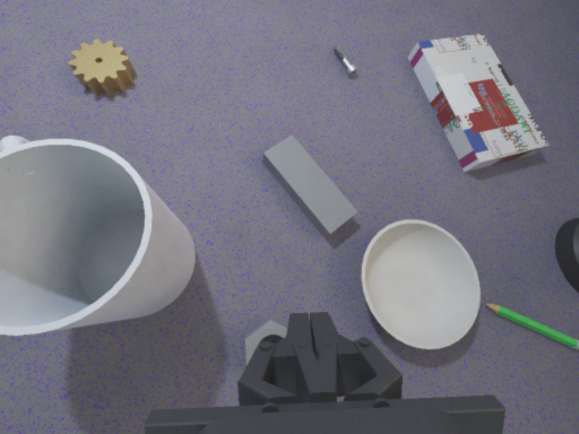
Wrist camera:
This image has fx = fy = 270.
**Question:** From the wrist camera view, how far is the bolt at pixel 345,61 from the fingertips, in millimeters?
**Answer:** 285 mm

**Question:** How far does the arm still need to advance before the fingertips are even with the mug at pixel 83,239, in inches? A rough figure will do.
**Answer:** 3 in

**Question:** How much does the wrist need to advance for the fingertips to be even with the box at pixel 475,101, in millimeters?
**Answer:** 175 mm

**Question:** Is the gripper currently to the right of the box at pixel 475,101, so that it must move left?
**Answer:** No

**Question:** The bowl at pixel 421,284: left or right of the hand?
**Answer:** Right

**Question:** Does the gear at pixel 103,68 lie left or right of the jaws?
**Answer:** Left

